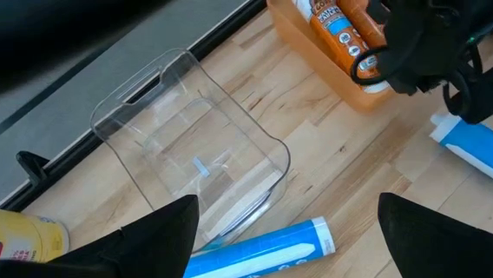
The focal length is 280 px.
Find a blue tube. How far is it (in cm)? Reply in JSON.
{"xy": [234, 264], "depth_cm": 34.1}
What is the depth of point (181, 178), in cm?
44.5
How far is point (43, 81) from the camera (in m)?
1.79
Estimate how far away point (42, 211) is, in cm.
46.3
